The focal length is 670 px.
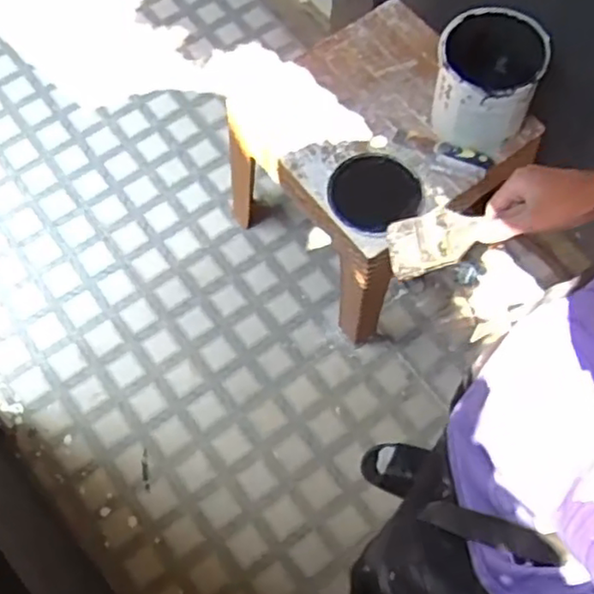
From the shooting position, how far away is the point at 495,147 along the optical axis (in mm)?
1287

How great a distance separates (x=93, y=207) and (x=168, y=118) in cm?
36.1

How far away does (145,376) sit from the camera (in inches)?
64.74

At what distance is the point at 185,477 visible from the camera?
1542 mm

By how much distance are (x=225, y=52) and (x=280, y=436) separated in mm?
1214

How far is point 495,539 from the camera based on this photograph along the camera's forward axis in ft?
1.821

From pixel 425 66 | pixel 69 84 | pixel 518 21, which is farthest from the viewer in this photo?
pixel 69 84

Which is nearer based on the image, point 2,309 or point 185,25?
point 2,309

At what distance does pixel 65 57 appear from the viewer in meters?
2.109

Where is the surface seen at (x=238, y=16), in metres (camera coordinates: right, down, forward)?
(-0.186, -0.894, 2.158)

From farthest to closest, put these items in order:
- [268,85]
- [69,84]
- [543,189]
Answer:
[69,84], [268,85], [543,189]

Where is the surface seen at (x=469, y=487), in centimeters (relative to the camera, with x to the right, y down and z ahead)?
(15.5, 17.1, 59.8)

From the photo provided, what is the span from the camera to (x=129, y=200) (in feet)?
6.117

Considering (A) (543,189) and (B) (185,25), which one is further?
(B) (185,25)

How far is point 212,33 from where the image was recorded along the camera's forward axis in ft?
7.032

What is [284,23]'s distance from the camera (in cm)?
213.9

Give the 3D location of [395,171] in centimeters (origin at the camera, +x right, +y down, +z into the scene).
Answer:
(19.4, -24.8, 132.6)

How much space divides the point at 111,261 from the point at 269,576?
88.5 centimetres

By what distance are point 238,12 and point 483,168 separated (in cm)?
122.5

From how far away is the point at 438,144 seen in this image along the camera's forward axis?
1.335 m

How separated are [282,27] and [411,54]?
800mm

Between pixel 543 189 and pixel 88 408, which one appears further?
pixel 88 408

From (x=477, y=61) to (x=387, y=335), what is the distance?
696mm
